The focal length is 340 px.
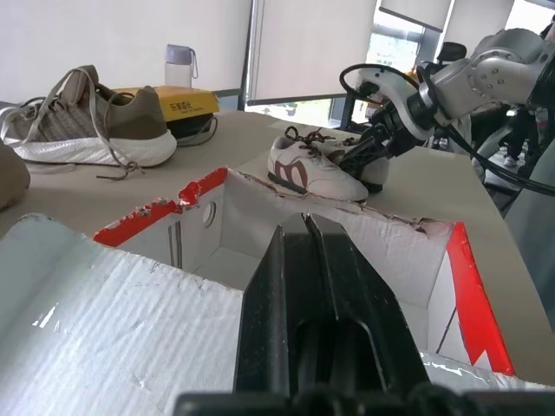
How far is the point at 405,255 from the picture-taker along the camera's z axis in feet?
0.832

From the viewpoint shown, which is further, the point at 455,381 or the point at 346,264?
the point at 455,381

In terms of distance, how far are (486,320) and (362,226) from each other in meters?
0.117

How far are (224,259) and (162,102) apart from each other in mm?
347

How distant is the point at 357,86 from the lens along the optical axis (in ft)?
1.337

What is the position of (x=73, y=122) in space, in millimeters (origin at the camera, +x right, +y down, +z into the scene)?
(-256, -109, 425)

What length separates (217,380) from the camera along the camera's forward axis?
0.086m

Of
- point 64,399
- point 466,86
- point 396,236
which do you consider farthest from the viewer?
point 466,86

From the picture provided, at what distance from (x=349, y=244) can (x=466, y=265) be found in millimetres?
160

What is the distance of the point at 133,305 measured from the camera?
4.17 inches

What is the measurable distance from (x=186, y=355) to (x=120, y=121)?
0.408 metres

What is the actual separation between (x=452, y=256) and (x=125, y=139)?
0.396m

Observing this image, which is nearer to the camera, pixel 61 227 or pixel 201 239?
pixel 61 227

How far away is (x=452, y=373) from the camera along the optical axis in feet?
0.310

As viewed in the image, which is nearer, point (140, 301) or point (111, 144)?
point (140, 301)

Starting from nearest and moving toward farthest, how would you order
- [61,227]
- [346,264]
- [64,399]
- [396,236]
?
[346,264]
[64,399]
[61,227]
[396,236]

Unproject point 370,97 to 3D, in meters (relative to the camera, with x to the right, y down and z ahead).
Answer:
(0.112, -0.134, 0.407)

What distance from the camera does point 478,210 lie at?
1.544 ft

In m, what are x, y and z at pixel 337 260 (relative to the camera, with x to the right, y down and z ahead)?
(0.012, 0.011, 0.070)

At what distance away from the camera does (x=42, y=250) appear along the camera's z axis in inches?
4.75

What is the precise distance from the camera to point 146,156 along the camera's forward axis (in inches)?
17.71

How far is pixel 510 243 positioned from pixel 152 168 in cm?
45.4

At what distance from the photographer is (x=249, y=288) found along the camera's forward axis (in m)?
0.072
